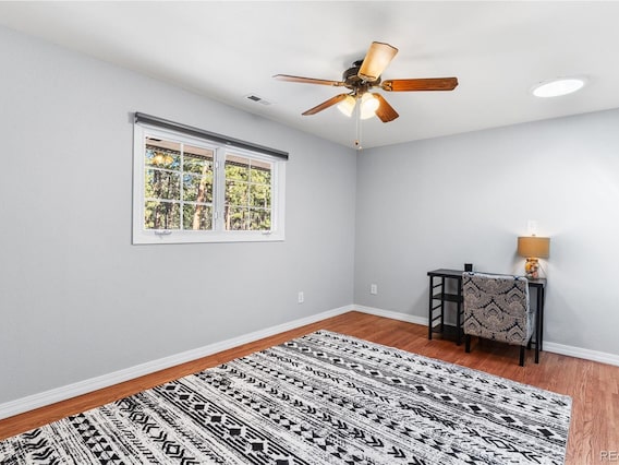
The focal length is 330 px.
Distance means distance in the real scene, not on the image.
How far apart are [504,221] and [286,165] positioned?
257 centimetres

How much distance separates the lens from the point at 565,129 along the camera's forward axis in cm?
327

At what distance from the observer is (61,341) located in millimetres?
2338

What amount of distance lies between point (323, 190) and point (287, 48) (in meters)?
2.30

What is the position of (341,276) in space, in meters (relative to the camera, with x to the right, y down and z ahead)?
(0.47, 0.64, 4.77)

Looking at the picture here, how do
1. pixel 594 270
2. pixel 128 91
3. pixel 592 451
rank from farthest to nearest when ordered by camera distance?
pixel 594 270
pixel 128 91
pixel 592 451

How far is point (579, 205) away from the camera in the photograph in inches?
126

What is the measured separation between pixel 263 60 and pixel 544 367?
11.6 ft

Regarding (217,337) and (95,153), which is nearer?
(95,153)

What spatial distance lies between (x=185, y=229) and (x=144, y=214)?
1.29ft

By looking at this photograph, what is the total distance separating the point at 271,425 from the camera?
6.69 feet

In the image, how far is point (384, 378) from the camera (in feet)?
8.75

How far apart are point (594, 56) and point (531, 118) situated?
1.28m

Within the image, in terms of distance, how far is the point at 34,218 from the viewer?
2228mm

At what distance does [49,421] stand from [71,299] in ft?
2.47

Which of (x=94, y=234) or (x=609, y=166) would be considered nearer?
(x=94, y=234)

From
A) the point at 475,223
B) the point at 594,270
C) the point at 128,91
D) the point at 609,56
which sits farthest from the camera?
the point at 475,223

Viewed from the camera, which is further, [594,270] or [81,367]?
[594,270]

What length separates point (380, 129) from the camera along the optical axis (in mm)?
3896

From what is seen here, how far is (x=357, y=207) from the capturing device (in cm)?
496

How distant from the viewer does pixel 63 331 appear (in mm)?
2347

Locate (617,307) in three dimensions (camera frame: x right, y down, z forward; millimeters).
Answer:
(2903, 703, 3010)

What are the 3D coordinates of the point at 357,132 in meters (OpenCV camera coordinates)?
(0.60, -1.23, 4.06)
